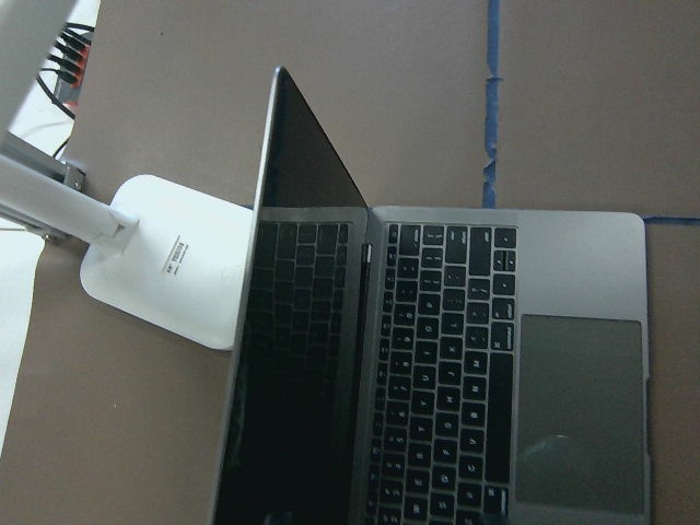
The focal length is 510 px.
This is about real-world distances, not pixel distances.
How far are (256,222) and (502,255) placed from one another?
0.240 meters

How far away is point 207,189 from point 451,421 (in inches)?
11.45

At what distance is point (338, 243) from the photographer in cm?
34.6

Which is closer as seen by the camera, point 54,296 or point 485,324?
point 485,324

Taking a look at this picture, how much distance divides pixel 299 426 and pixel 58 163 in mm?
348

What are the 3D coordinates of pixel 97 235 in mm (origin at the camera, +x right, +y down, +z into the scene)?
(-205, -24, 413)

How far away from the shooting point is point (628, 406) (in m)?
0.363

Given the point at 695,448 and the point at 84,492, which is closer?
the point at 695,448

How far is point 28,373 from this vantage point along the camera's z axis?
17.80 inches

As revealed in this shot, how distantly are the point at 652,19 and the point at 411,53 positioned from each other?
0.205 m

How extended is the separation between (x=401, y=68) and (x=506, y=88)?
0.095m

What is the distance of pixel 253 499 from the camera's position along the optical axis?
0.743ft

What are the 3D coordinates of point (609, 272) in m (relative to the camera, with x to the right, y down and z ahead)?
(0.197, 0.006, 0.386)

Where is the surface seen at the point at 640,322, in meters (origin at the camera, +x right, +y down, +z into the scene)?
(0.214, 0.042, 0.375)

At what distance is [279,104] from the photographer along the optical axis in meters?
0.245

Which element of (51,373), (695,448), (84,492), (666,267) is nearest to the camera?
(695,448)

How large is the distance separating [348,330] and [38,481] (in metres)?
0.301

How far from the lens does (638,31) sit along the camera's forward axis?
0.431 meters

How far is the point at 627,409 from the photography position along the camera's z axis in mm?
363

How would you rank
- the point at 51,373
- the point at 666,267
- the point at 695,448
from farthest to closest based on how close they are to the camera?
the point at 51,373 → the point at 666,267 → the point at 695,448

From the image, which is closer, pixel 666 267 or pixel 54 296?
pixel 666 267

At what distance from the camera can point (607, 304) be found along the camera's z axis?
0.381 metres

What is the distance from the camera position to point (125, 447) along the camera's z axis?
422mm
